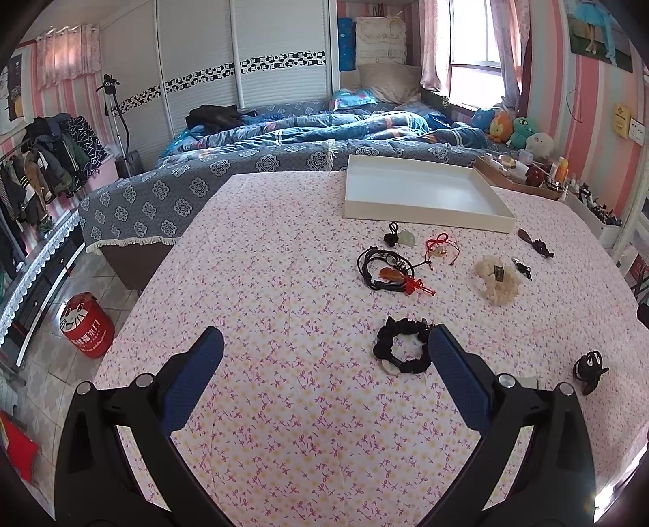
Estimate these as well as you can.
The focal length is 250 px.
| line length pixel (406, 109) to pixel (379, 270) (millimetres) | 2227 |
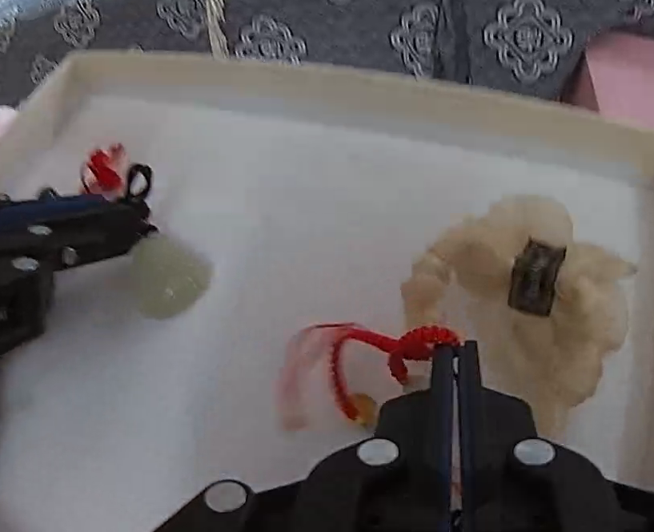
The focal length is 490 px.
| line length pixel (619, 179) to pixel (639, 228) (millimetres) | 23 |
